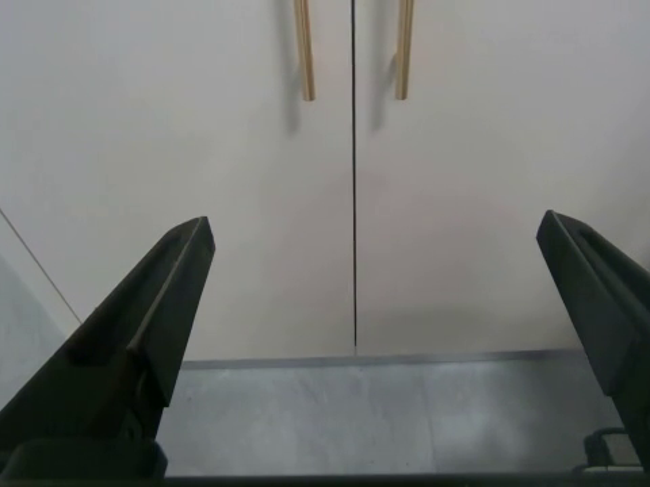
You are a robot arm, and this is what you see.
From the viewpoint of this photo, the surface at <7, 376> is 529 millimeters away.
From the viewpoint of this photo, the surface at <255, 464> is 640 millimeters away.
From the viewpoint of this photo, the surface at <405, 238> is 468 millimeters away.
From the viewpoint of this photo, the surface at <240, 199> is 439 millimeters away.
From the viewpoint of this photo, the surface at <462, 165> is 404 millimeters away.
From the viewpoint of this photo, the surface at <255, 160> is 408 millimeters away.
